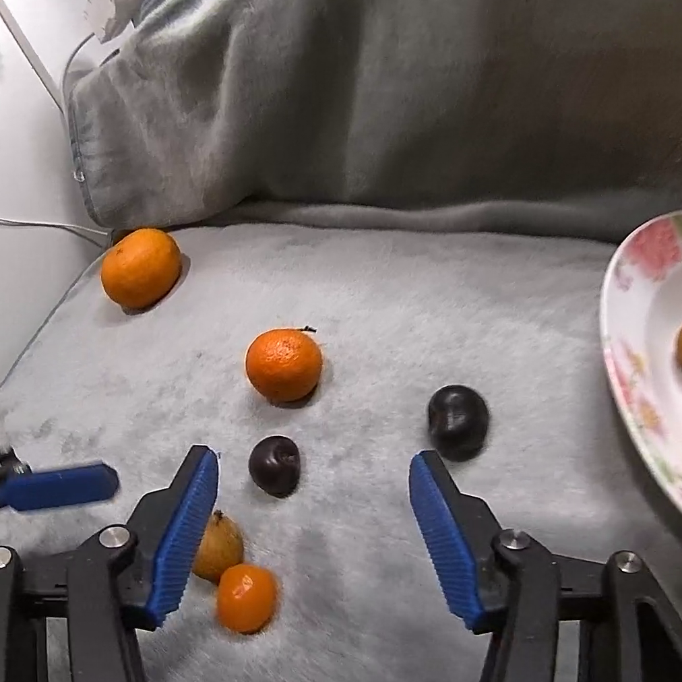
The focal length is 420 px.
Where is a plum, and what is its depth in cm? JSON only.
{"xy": [273, 465], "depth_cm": 16.9}
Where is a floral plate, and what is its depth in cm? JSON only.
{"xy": [643, 302], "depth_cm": 13.7}
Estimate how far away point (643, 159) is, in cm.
14.9
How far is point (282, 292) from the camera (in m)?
0.265
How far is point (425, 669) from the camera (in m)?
0.106
